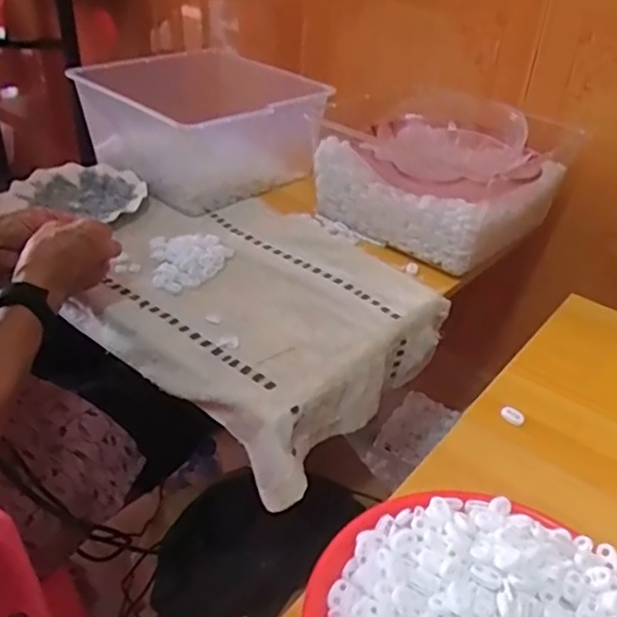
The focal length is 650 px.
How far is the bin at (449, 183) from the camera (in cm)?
89.3
